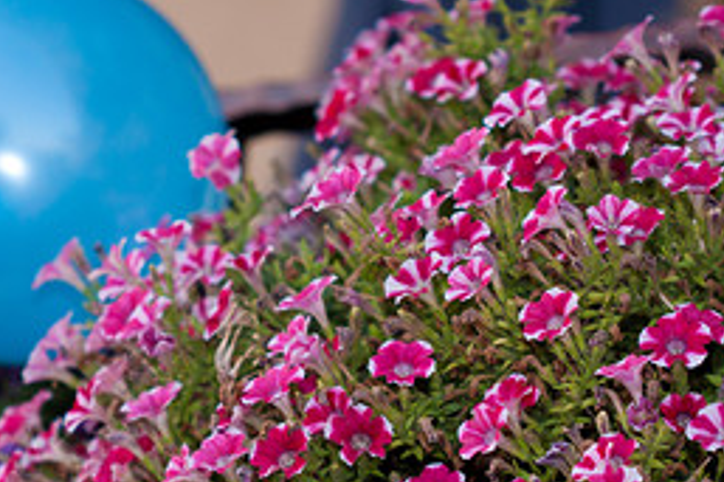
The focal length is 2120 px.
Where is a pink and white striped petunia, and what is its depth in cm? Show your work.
Position in the image: (683, 336)
Opposite edges: (640, 348), (722, 322)
Size in the image = √((722 - 640)² + (348 - 322)²) = 86 px
Actual size ≈ 4.2 cm
Distance = focal length × actual size / size in the image = 2120 × 4.2 / 86 = 103.5 cm
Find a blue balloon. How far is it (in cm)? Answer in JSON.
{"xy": [4, 145], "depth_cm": 135.9}
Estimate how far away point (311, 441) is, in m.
1.09
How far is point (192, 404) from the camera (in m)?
1.16
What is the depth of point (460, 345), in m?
1.09
